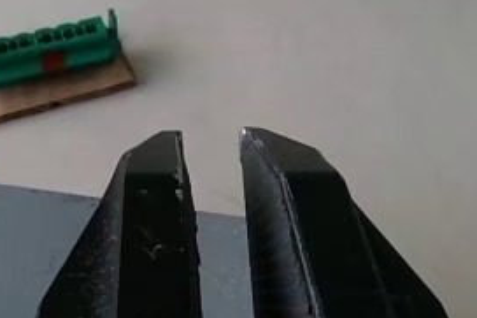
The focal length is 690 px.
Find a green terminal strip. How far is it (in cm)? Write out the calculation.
Pixel: (20, 58)
Endpoints: (36, 30), (48, 76)
Span in the image = √((48 - 36)² + (76 - 30)²) = 48 px
Real span ≈ 1.4 cm
Depth = focal length · real span / span in the image = 690 · 1.4 / 48 = 20.1 cm
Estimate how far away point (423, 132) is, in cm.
20.6
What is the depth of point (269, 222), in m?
0.079
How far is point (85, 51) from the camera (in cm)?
21.3
